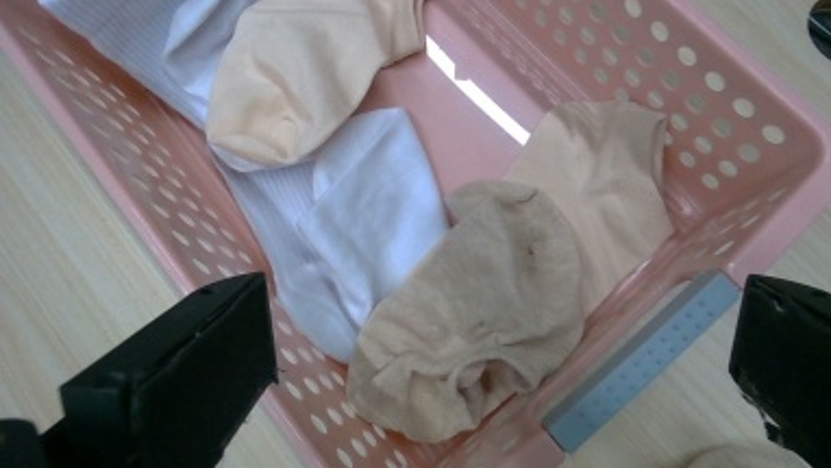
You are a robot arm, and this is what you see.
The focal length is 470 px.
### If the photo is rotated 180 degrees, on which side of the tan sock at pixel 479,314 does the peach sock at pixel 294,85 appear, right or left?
Right

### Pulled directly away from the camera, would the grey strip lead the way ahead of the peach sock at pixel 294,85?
No

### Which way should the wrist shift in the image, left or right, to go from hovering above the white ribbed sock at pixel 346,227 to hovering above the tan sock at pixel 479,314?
Right

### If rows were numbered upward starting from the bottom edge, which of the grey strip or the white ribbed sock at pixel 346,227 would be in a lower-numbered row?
The grey strip

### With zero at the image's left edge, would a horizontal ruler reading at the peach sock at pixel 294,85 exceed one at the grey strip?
No

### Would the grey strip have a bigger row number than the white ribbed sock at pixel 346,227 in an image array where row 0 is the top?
Yes

